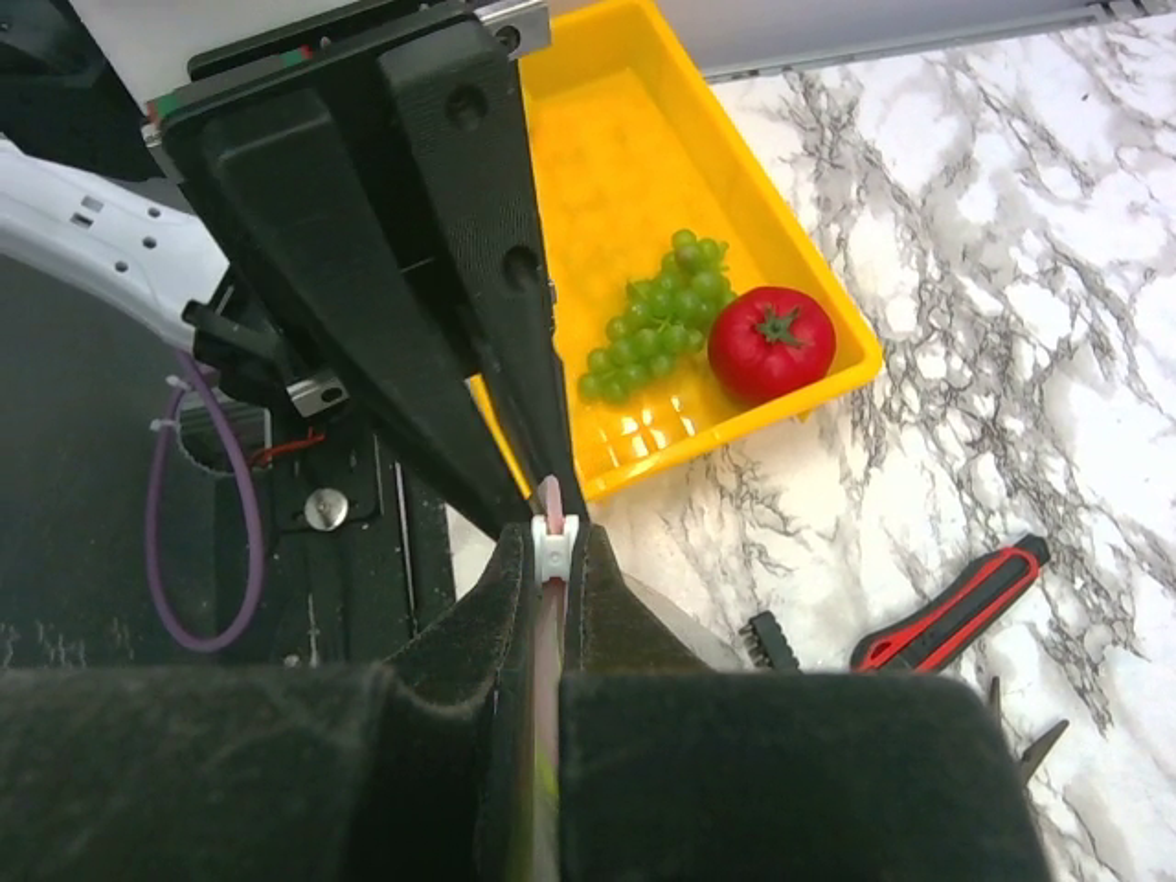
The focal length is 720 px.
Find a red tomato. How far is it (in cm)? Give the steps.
Position in the image: (774, 340)
Endpoints: (711, 365), (828, 317)
Size in pixels = √((828 - 711)² + (365 - 317)²) = 126 px
Actual size ≈ 8.0 cm
Distance = focal length · actual size / size in pixels = 720 · 8.0 / 126 = 45.7 cm
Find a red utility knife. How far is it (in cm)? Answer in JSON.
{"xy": [928, 638], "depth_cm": 43.8}
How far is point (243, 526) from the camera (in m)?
0.49
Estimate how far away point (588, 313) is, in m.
0.54
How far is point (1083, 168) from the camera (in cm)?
57.7
